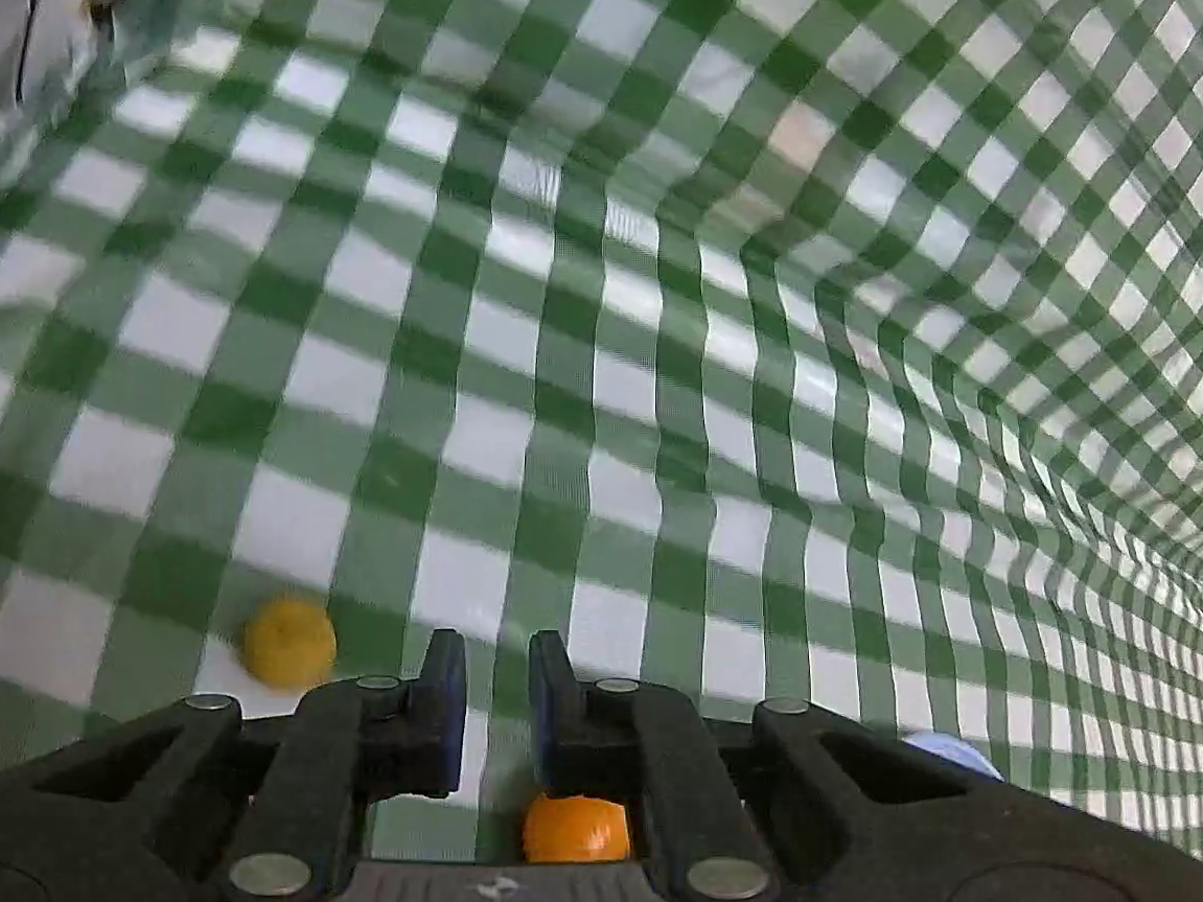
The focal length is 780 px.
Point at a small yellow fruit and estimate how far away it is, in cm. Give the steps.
Pixel: (288, 647)
Opposite edges: (239, 642), (336, 642)
Apparent size = 336 - 239 = 97 px
Physical size: about 2.8 cm
Depth = focal length * physical size / apparent size = 780 * 2.8 / 97 = 22.5 cm
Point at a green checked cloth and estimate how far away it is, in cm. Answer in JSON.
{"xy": [753, 227], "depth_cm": 43.2}
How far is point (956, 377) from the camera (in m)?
0.518
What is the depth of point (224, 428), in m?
0.245
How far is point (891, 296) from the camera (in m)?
0.468
